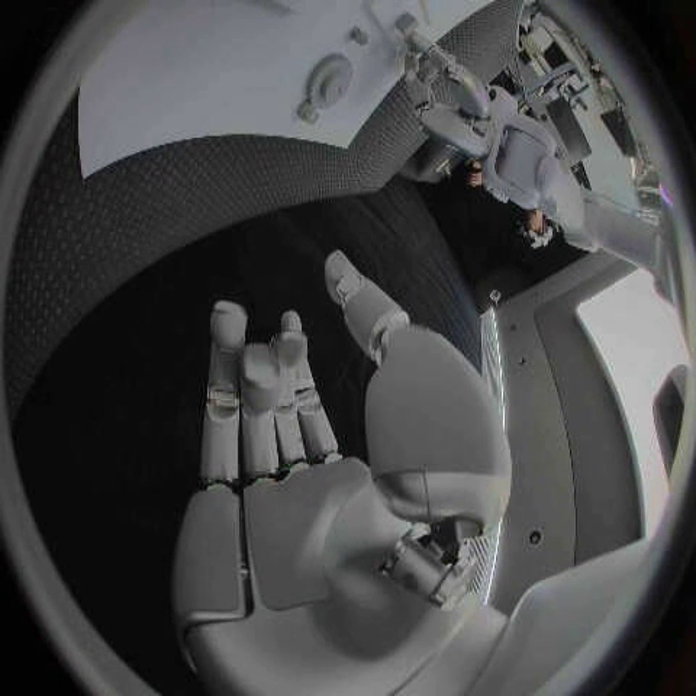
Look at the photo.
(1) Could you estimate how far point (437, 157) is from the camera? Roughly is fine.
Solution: 107 centimetres.
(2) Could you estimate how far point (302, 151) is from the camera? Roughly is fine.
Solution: 24 centimetres.
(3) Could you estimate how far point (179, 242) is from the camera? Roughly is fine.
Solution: 19 centimetres.
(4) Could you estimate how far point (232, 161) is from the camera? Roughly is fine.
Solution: 17 centimetres.
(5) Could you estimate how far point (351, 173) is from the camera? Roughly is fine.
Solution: 42 centimetres.
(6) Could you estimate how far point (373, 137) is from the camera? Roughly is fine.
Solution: 33 centimetres.
